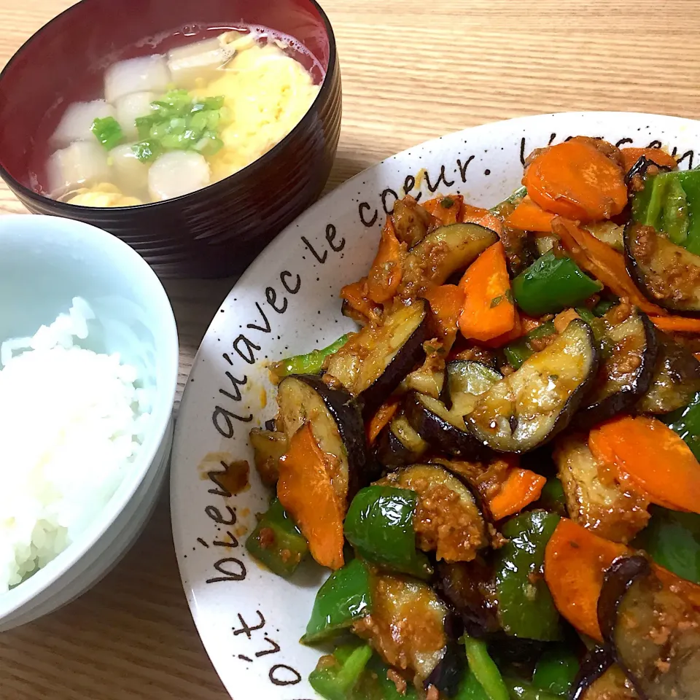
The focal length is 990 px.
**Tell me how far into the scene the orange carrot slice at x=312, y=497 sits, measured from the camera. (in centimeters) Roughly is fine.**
About 36 centimeters.

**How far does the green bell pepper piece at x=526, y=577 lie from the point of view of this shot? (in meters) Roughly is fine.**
About 0.33 meters.

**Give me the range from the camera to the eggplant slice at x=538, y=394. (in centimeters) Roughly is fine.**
About 34 centimeters.

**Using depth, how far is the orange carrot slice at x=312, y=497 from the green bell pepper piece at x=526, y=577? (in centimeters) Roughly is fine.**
About 8 centimeters.

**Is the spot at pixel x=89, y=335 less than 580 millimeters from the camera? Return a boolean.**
True

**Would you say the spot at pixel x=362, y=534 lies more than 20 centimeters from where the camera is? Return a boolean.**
True

